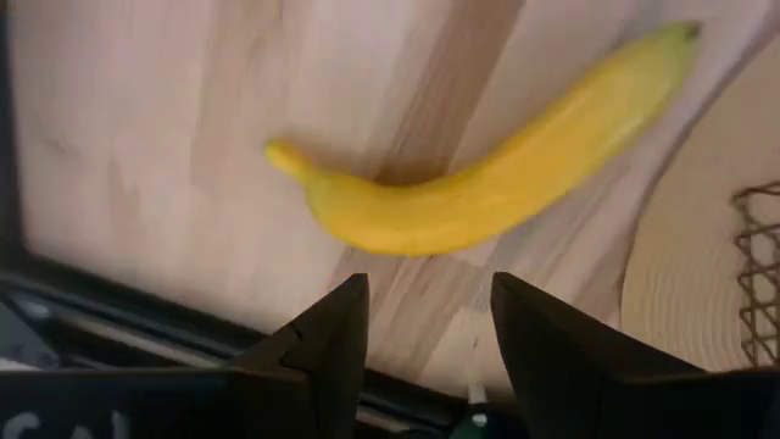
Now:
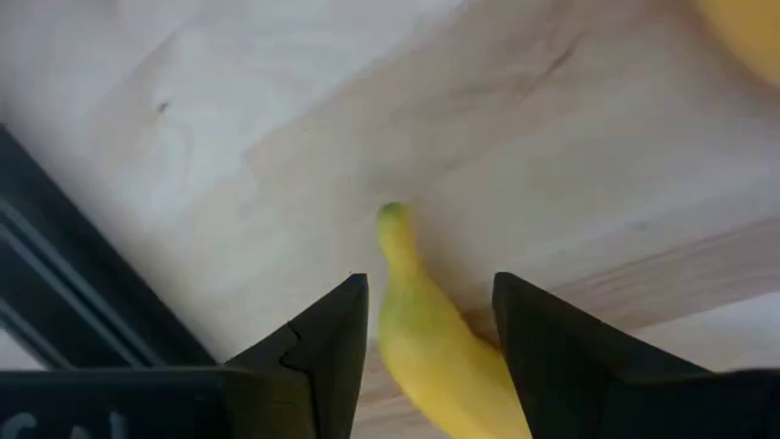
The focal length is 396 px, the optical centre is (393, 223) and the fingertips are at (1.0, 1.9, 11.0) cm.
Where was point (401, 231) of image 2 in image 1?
[283, 152]
